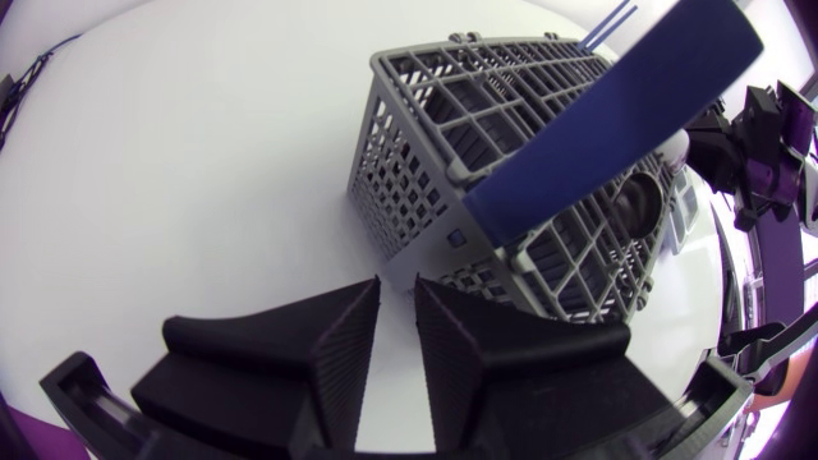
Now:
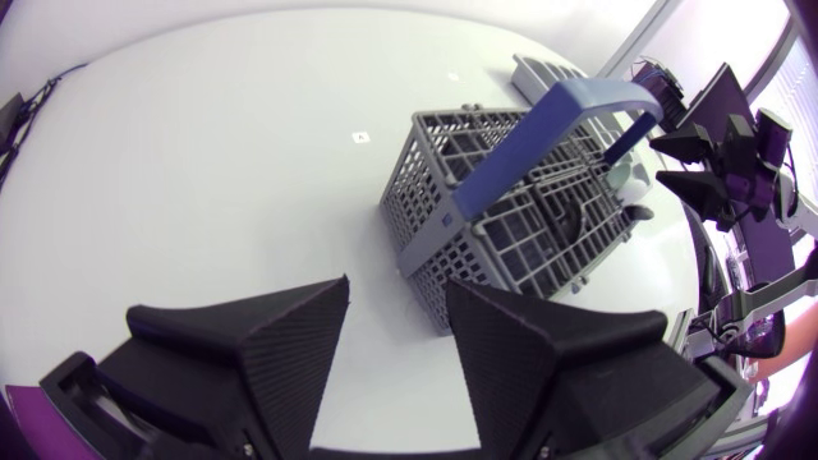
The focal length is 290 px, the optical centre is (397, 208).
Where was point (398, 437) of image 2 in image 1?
out of view
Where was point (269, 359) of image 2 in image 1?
on the gripper
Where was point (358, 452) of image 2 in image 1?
out of view
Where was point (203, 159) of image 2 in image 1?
[197, 162]
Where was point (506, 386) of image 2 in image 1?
on the gripper
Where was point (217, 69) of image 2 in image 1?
[225, 37]
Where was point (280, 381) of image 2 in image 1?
on the gripper
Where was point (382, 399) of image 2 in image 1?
out of view
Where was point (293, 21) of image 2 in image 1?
out of view
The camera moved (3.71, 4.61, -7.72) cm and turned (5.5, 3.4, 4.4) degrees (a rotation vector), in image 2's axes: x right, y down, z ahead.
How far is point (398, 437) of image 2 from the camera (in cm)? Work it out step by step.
Same point in image 1: out of view, so can't triangulate
Depth ≈ 18.1 cm
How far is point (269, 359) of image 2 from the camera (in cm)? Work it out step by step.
Same point in image 1: it moves with the camera, so can't triangulate
Depth ≈ 5.0 cm
